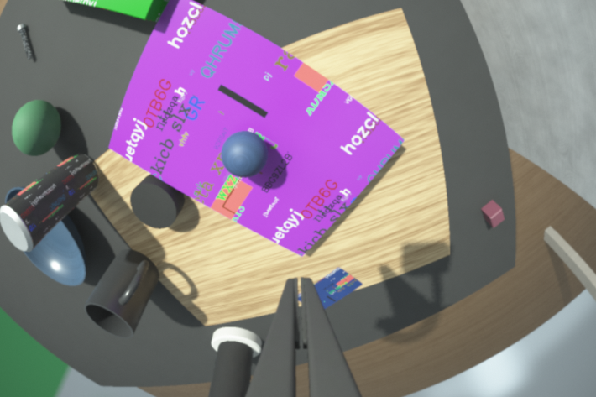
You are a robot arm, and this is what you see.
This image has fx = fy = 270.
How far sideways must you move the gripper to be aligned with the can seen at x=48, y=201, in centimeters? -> 23.9 centimeters to the left
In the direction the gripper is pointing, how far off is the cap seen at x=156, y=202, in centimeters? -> Around 14.9 centimeters
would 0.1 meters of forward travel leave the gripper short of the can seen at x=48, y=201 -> No
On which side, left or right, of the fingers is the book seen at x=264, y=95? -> Left
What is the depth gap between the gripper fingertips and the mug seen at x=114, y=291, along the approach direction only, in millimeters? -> Around 101 millimeters
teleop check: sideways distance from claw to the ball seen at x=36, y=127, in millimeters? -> 273 millimeters to the left
